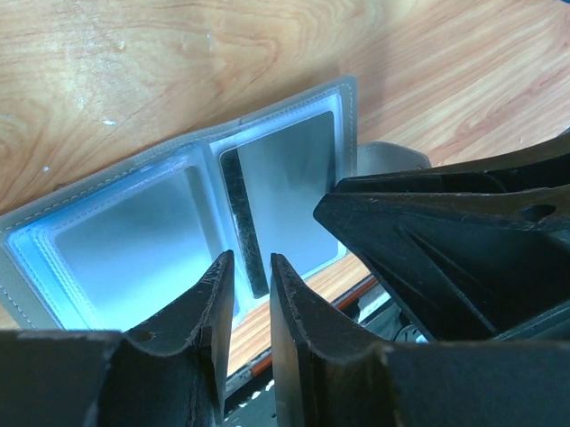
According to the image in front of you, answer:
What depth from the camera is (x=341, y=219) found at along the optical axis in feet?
0.537

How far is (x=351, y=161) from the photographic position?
0.635ft

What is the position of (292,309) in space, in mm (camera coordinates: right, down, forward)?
(2, 22, 91)

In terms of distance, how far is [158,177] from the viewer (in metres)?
0.133

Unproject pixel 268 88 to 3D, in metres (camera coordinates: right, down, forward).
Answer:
(-0.007, -0.052, 0.161)

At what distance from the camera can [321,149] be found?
0.583 feet

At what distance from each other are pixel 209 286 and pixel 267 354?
15.3 centimetres

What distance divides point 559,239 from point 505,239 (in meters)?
0.015

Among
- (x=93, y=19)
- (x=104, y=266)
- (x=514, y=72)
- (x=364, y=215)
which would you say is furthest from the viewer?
(x=514, y=72)

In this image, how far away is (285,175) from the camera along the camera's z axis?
0.173 meters

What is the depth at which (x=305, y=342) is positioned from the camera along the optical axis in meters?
0.068

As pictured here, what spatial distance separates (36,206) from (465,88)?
25.5 cm

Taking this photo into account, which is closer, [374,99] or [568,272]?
[568,272]

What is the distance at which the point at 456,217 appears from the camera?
0.134 m

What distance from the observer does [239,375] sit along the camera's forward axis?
0.233m

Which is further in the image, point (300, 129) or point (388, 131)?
point (388, 131)

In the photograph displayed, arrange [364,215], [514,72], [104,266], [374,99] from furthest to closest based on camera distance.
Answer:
[514,72] → [374,99] → [364,215] → [104,266]

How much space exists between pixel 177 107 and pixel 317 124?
0.201 ft

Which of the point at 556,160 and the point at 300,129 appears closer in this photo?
the point at 556,160

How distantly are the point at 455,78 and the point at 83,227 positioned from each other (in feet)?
0.752

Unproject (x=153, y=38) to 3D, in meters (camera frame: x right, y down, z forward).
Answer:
(-0.043, -0.057, 0.124)

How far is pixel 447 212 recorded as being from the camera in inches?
5.34

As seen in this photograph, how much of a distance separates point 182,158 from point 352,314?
0.198 meters
